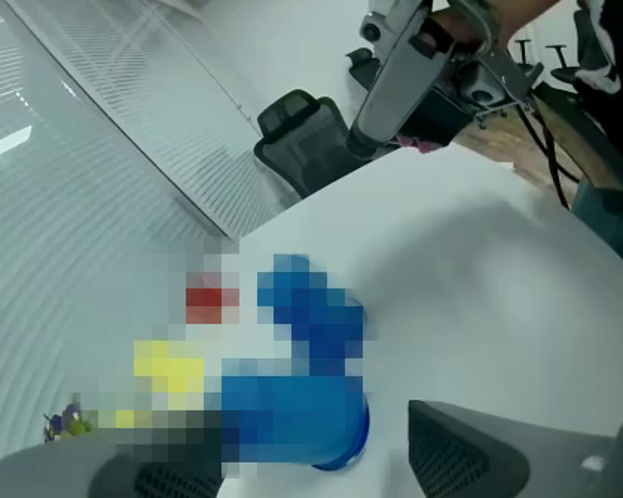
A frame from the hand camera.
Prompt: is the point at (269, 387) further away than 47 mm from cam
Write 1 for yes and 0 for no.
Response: 1

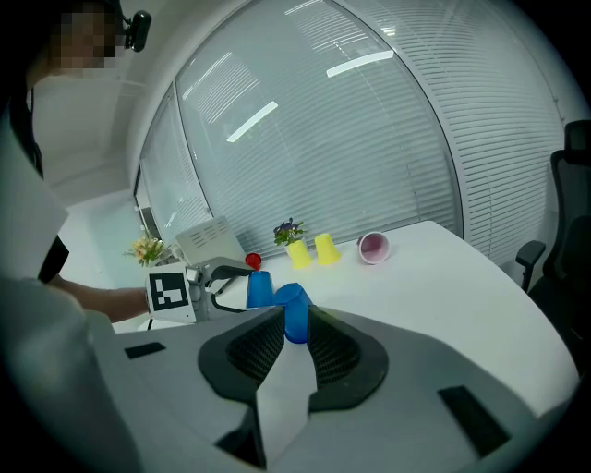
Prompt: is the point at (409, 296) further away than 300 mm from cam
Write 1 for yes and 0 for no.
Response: 0

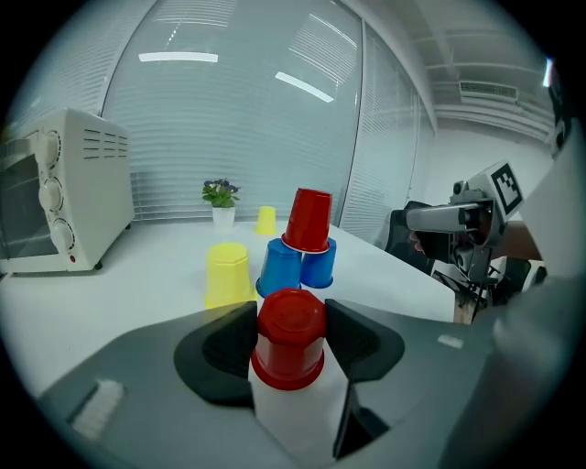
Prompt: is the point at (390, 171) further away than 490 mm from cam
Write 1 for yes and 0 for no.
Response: 1

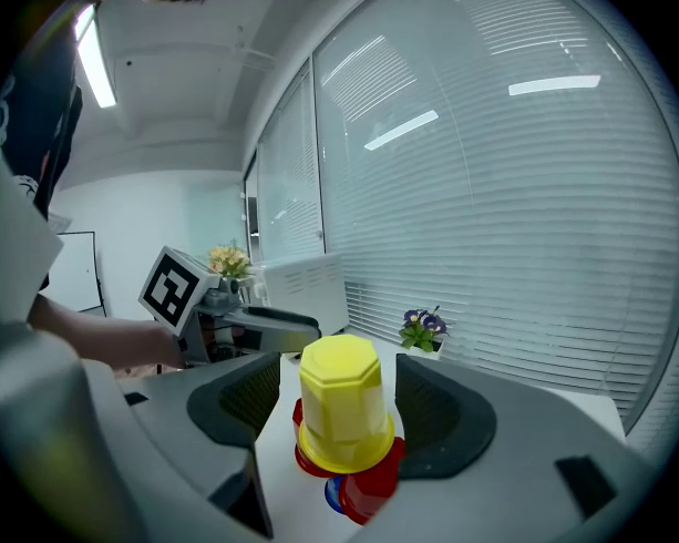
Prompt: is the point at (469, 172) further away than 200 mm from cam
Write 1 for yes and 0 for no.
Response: 1

